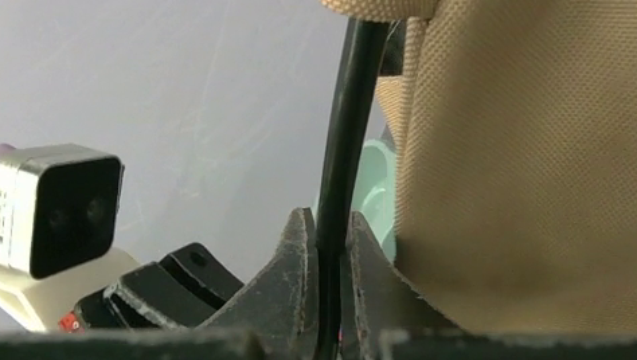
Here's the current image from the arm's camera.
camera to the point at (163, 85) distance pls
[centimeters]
64.5 cm

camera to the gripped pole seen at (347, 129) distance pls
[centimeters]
10.4 cm

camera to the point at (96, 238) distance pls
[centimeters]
22.3 cm

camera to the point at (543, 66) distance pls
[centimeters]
11.9 cm

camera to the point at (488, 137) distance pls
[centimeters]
12.7 cm

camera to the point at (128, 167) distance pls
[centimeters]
64.3 cm

